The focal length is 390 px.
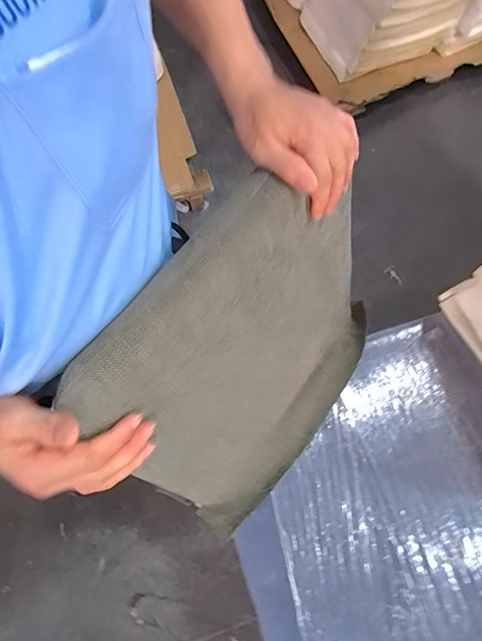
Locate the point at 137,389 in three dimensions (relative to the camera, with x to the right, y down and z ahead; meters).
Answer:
(-0.089, 0.059, 0.336)

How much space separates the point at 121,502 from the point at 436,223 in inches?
64.38

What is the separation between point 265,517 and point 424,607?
265 mm

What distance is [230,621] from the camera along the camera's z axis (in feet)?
3.620

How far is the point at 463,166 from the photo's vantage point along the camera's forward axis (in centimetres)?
177.7

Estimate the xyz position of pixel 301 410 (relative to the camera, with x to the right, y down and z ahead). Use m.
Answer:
(0.102, 0.153, 0.666)

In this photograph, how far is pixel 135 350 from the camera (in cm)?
32.0

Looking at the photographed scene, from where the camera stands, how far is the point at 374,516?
2.036 ft

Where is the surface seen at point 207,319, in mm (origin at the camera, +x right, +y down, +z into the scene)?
(-31, 0, 361)

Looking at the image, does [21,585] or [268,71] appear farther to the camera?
[21,585]

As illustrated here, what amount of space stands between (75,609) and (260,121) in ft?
4.387

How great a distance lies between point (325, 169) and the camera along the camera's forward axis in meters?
0.390

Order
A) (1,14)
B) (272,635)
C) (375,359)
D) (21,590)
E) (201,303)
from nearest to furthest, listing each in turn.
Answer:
(1,14) → (201,303) → (272,635) → (375,359) → (21,590)

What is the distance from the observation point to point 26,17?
0.567 feet

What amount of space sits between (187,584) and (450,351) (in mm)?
990

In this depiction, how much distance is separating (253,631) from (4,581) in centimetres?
71.8

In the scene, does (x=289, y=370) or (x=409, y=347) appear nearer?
(x=289, y=370)

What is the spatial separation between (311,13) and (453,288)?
158.2 centimetres

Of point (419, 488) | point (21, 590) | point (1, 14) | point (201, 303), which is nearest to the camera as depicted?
point (1, 14)

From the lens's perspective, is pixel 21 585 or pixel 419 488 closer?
pixel 419 488

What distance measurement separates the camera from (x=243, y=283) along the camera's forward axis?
14.97 inches

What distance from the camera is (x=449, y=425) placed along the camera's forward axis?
0.673 meters

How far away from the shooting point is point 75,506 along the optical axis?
1.177 meters
